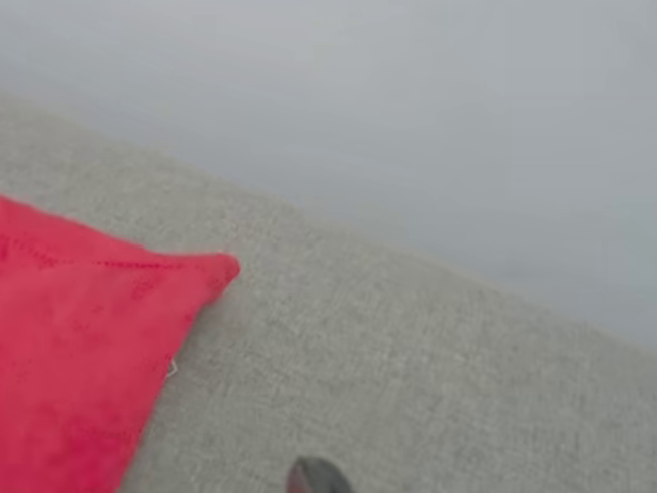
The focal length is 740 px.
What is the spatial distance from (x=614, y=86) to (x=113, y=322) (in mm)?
251

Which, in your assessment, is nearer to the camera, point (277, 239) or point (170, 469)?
point (170, 469)

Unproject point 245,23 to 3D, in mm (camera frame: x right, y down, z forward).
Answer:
(-42, -111, 394)

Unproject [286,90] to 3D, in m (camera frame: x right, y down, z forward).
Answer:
(-0.023, -0.081, 0.418)

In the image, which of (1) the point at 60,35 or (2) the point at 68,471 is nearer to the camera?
(2) the point at 68,471

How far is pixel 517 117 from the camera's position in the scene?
39.9cm

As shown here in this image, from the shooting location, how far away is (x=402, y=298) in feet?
0.924

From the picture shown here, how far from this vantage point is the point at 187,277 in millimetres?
248

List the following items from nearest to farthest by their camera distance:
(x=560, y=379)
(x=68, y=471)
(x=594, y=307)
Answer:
(x=68, y=471) < (x=560, y=379) < (x=594, y=307)

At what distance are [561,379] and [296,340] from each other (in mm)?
90

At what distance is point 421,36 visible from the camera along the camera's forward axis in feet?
1.244

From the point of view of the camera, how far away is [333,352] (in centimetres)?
25.4

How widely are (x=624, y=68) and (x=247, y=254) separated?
0.628ft

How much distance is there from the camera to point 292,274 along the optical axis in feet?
0.897

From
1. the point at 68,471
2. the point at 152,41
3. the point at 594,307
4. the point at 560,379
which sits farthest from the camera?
the point at 594,307

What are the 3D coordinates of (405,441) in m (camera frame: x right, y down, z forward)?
(0.023, 0.060, 0.239)

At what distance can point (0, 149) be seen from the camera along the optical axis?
28.3 centimetres

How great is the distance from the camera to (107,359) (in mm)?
222

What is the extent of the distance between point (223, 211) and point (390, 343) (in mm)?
78

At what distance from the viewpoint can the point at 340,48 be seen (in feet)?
1.289

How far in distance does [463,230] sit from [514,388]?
0.647ft

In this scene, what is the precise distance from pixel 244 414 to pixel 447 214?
0.250 metres

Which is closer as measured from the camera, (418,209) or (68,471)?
(68,471)
